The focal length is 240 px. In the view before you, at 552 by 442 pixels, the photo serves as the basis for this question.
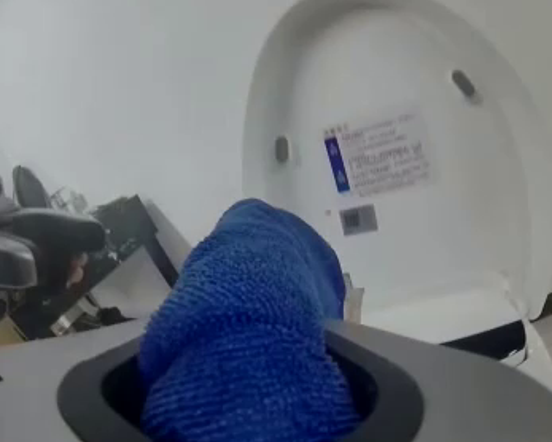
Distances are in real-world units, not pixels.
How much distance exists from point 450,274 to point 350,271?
0.154m

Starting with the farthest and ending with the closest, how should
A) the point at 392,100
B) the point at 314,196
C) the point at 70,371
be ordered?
1. the point at 314,196
2. the point at 392,100
3. the point at 70,371

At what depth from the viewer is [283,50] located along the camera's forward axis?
0.280 m

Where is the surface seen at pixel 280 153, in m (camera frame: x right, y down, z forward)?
(0.008, -0.096, 0.333)

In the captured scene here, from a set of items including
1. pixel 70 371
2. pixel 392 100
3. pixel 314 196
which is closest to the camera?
pixel 70 371

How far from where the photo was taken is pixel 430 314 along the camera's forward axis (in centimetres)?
35.9

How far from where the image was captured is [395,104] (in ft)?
0.919

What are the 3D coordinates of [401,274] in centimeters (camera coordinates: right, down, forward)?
(19.1, 8.4, 35.4)

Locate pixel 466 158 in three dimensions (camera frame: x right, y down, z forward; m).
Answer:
(0.256, -0.074, 0.275)

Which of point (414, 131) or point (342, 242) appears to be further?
point (342, 242)

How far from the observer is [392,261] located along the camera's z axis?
35.2 centimetres

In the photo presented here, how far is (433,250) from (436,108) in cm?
19.5

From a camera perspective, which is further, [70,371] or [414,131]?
[414,131]

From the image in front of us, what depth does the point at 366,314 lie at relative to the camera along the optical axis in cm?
39.2

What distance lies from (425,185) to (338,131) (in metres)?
0.140

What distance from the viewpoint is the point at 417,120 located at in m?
0.278

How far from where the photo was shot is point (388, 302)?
37.5 cm

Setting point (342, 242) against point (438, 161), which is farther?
point (342, 242)

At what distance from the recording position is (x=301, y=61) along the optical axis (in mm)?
291

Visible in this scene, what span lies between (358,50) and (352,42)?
14 mm

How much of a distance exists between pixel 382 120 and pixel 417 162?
0.074 metres

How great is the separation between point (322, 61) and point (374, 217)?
23.0cm

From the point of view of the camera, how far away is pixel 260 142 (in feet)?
1.057
